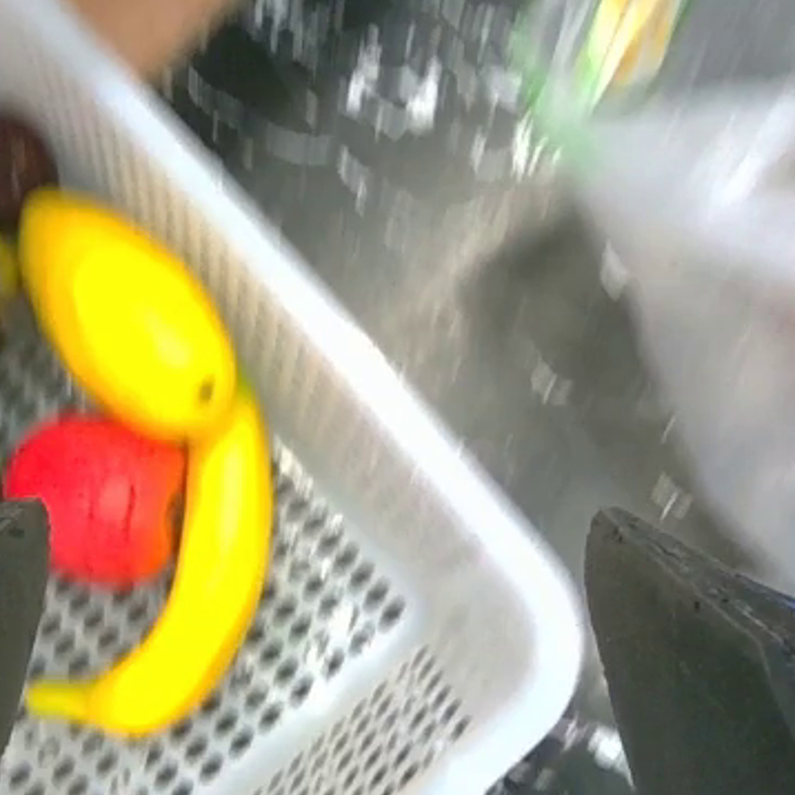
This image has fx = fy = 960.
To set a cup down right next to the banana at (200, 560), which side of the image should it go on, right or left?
Left.
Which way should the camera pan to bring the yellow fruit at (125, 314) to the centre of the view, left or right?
Left.
